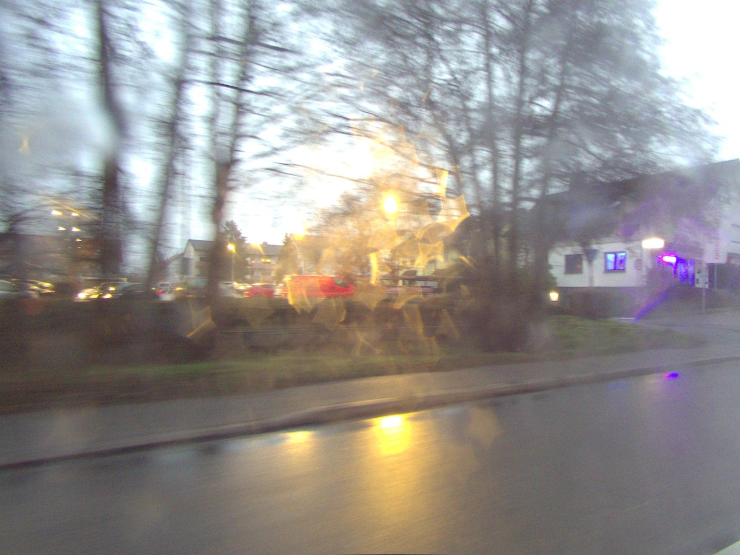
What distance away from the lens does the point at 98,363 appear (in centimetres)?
802

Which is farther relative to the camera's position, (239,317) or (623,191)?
(239,317)

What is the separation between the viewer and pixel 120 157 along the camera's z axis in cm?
826

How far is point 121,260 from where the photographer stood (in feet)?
27.4

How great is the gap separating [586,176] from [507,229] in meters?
6.19

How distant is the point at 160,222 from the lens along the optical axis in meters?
8.23

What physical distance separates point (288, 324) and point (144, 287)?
18.5 ft

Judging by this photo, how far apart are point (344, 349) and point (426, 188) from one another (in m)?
5.49

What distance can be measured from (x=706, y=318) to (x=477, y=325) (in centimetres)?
1375

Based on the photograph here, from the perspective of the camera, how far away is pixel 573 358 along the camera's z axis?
30.7 ft

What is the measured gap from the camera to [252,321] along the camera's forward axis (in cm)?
1342

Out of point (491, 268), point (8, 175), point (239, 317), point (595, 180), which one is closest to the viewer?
point (8, 175)

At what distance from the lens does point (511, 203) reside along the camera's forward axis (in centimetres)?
1425

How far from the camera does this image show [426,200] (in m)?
16.4

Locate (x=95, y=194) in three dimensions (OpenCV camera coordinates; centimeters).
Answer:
(-509, -148, 881)

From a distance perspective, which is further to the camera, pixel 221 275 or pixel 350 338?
pixel 350 338

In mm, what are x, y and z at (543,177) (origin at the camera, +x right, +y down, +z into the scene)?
(3582, -1976, 9184)

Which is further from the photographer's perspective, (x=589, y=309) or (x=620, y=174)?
(x=589, y=309)

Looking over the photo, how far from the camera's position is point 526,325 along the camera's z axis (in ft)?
47.5

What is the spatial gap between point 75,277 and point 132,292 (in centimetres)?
86

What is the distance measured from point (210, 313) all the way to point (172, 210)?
1935mm

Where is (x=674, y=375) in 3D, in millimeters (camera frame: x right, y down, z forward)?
(5442, 1686, 7824)

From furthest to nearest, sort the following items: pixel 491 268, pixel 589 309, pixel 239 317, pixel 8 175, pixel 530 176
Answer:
pixel 589 309, pixel 491 268, pixel 239 317, pixel 530 176, pixel 8 175
